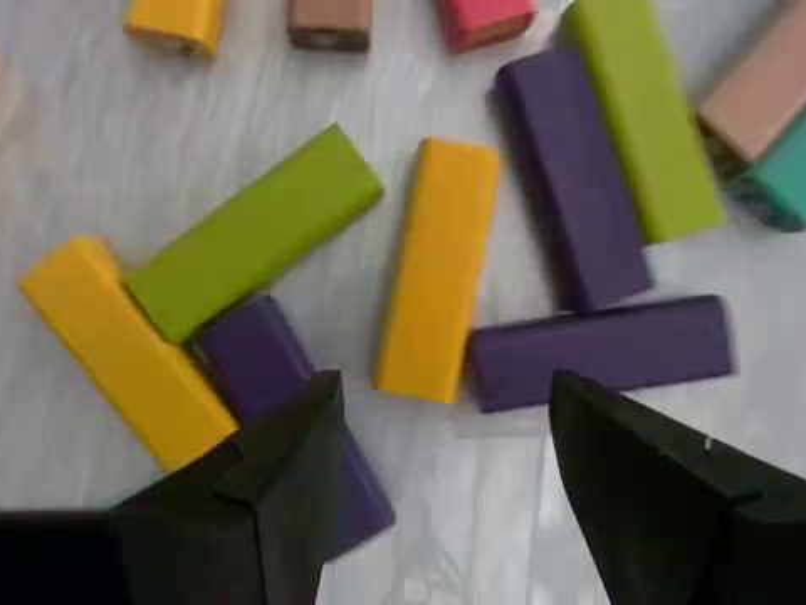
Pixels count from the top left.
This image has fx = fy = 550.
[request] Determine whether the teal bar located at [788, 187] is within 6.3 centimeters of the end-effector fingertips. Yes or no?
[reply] no
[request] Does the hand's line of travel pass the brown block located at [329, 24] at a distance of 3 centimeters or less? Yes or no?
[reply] no
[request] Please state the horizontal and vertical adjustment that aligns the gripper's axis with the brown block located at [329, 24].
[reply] Aligning the claw with the brown block located at [329, 24] in the gripper's frame takes 2.8 centimeters to the left and 7.6 centimeters up.
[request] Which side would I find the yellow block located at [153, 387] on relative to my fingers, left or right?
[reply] For alignment with the yellow block located at [153, 387], the direction of travel is left.
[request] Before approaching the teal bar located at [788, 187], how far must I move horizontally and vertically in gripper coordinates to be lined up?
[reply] In the end effector's frame, pointing the fingers straight at the teal bar located at [788, 187] calls for a shift of 10.5 centimeters to the right and 3.2 centimeters up.
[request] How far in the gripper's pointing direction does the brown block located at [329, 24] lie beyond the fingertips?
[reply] The gripper's remaining advance to be level with the brown block located at [329, 24] is 7.8 centimeters.
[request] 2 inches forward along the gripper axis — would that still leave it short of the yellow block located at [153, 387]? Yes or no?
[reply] no
